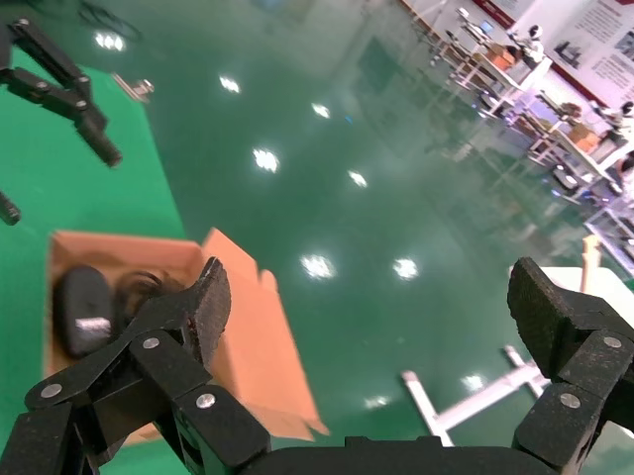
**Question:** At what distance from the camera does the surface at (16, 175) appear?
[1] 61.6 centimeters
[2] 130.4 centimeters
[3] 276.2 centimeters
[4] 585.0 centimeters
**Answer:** 1

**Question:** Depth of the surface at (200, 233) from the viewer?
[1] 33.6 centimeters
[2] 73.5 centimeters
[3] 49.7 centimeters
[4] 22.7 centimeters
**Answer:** 2

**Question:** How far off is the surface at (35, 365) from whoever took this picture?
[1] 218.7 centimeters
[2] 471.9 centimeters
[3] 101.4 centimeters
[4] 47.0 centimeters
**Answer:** 4

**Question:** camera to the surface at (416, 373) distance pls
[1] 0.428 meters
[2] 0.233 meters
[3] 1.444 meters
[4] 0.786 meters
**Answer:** 4

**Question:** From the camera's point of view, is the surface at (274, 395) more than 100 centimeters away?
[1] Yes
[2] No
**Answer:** 2

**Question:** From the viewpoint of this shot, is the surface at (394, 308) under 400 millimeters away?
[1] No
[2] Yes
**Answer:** 1

